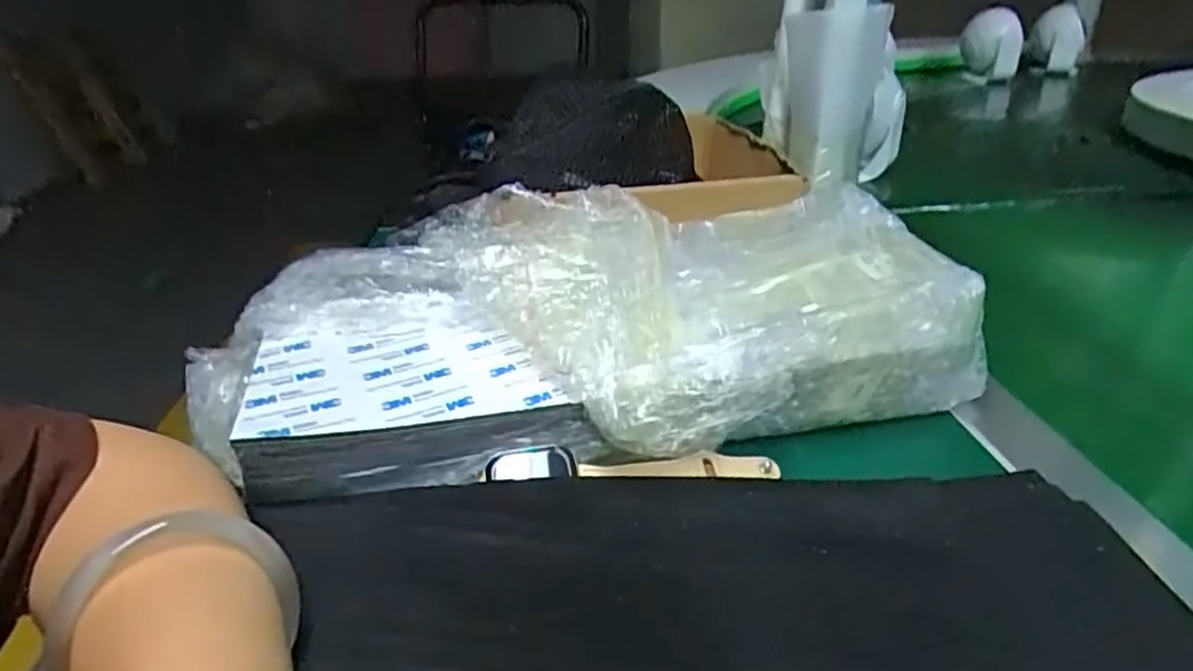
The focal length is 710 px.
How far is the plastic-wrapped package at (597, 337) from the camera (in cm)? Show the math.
Opposite edges: (185, 377), (983, 277)
Actual size ≈ 40.8 cm
Apparent size = √((983 - 185)² + (377 - 277)²) = 804 px
Depth = focal length × actual size / apparent size = 710 × 40.8 / 804 = 36.0 cm
